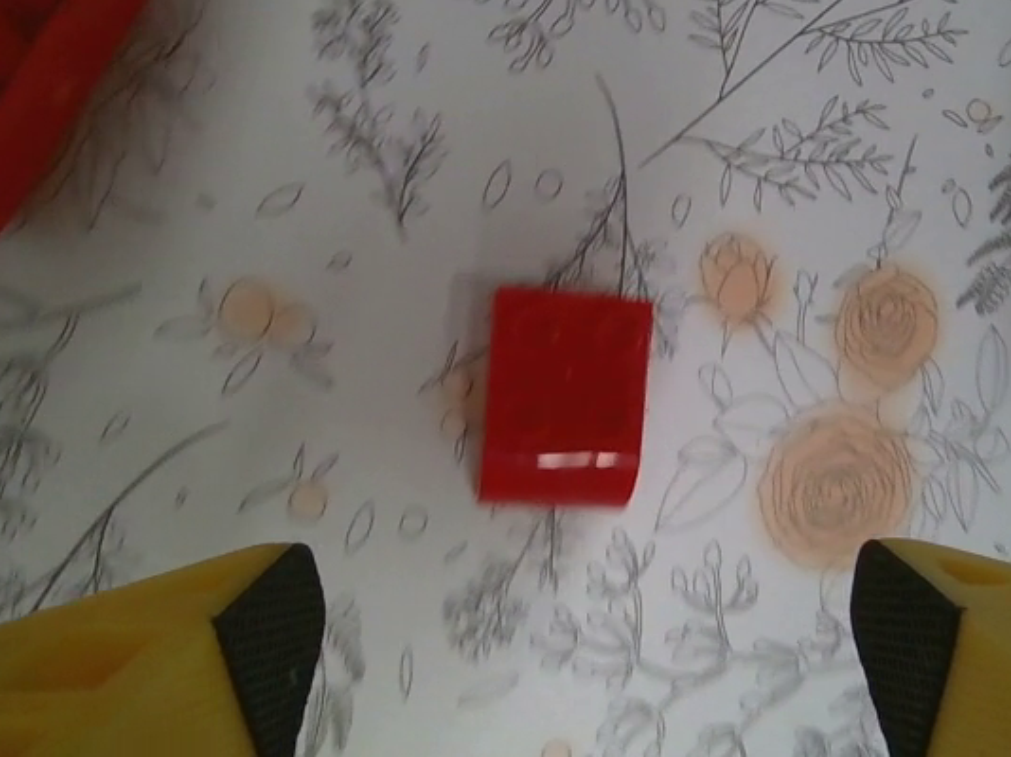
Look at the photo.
Exceeds 68 millimeters in width: the red brick at (567, 400)? Reply YES or NO. NO
If you stretched a string from the red brick at (567, 400) straight to the tabletop at (869, 76), how long would it be, in mm? approx. 105 millimeters
What's the camera's distance to the red brick at (567, 400), in mm? approx. 145 millimeters
How far from the camera would you say the tabletop at (869, 76) is, in mm? approx. 173 millimeters
